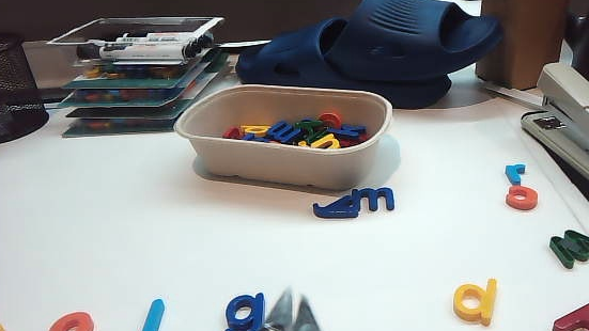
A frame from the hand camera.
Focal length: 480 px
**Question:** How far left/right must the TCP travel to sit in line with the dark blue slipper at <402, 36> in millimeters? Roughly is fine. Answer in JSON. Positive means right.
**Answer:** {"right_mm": 66}

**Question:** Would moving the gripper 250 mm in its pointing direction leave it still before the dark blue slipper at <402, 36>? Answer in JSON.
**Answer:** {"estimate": true}

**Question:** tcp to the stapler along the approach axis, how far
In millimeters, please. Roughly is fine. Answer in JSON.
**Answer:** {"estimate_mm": 286}

